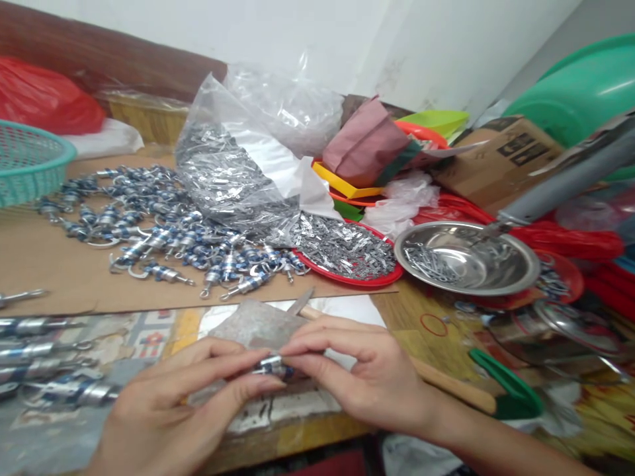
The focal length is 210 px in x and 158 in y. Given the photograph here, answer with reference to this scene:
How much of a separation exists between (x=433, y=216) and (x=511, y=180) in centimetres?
14.7

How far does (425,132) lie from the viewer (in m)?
0.443

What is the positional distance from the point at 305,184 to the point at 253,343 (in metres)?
0.302

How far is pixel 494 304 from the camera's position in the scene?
387mm

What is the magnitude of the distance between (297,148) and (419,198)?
325 mm

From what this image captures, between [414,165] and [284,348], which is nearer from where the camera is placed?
[284,348]

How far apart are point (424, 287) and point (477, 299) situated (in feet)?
0.282

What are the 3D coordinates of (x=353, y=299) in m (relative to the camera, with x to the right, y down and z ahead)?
(0.055, 0.129, 0.334)

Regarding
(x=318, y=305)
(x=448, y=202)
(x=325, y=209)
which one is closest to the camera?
(x=318, y=305)

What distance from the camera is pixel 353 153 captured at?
16.65 inches

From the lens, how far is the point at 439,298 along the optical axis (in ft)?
1.288

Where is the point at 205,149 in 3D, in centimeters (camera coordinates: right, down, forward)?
(-18.9, -19.8, 34.4)

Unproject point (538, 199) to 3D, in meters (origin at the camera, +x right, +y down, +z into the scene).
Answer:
(0.234, -0.055, 0.243)

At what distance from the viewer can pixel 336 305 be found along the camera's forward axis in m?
0.317

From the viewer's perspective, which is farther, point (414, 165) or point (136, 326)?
point (414, 165)

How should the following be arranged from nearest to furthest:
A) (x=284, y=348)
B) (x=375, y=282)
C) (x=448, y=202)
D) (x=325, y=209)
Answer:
(x=284, y=348) < (x=375, y=282) < (x=325, y=209) < (x=448, y=202)

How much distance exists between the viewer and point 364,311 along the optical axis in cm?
32.2

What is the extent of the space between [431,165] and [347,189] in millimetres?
208

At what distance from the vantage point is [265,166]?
1.228 feet

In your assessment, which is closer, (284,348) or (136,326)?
(284,348)

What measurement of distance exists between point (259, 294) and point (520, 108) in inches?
26.54

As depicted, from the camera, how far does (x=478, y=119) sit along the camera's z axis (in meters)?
0.670

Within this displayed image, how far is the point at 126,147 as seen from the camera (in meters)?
0.494
